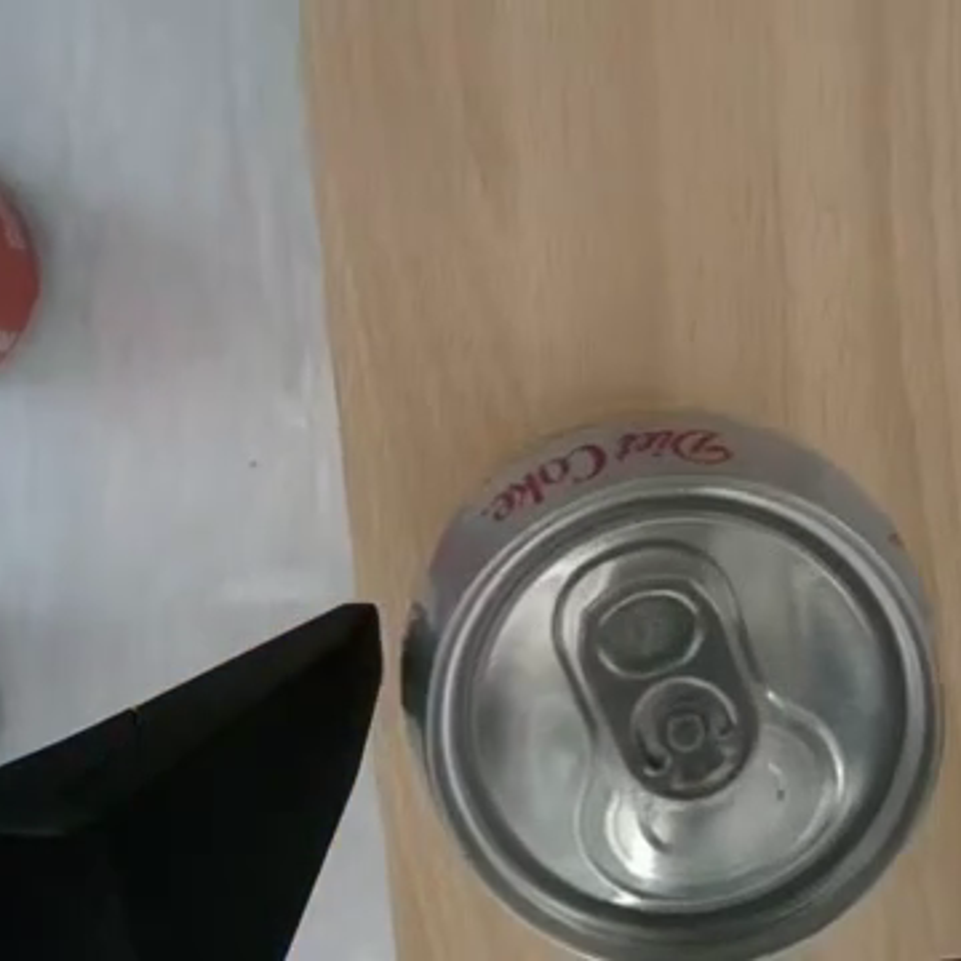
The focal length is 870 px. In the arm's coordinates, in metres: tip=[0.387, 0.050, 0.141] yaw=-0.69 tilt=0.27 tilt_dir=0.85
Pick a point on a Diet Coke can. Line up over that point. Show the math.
Diet Coke can: pixel (674, 679)
Spot straight below the gripper: (686, 641)
Offset right in the picture ≈ -0.003 m
Offset up in the picture ≈ 0.000 m
Picture right, in the arm's axes = (cos(yaw), sin(yaw)) = (cos(-0.69), sin(-0.69)) = (0.771, -0.637)
Picture up, in the arm's axes = (-sin(yaw), cos(yaw)) = (0.637, 0.771)
Move = offset right × picture right + offset up × picture up = -0.003 × (0.771, -0.637) + 0.000 × (0.637, 0.771) = (-0.002, 0.002) m
New position = tip + move = (0.387, 0.050) + (-0.002, 0.002) = (0.385, 0.052) m
Length of the move = √((-0.002)² + 0.002²) = 0.003 m
Lined up to begin with (within 0.02 m)? 0.003 < 0.02, so yes
